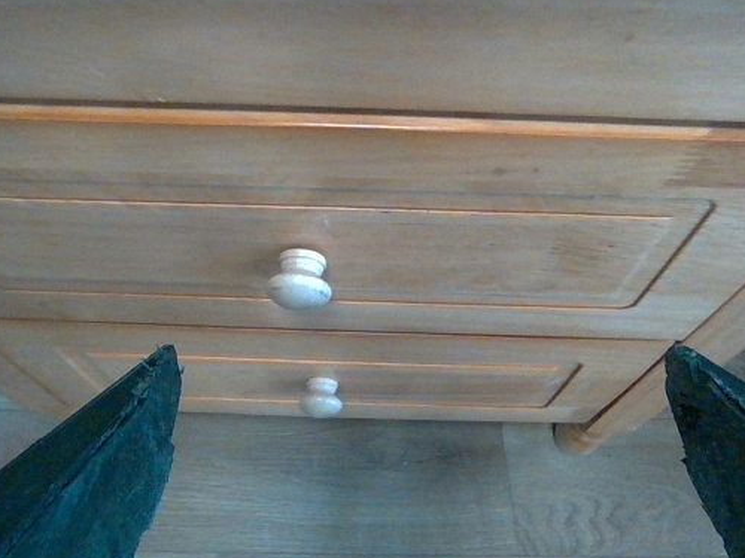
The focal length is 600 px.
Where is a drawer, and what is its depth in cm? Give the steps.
Location: (239, 369)
Edges: (18, 364), (629, 383)
Apparent size = sqrt((629 - 18)^2 + (383 - 364)^2) = 611 px
True size ≈ 36.3 cm
Distance = focal length * true size / apparent size = 600 * 36.3 / 611 = 35.6 cm
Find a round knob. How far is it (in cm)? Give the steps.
Location: (298, 287)
Edges: (300, 249), (300, 308)
Apparent size = 308 - 249 = 59 px
True size ≈ 2.2 cm
Distance = focal length * true size / apparent size = 600 * 2.2 / 59 = 22.4 cm
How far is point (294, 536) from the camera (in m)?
0.474
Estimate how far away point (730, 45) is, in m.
0.149
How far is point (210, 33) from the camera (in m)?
0.151
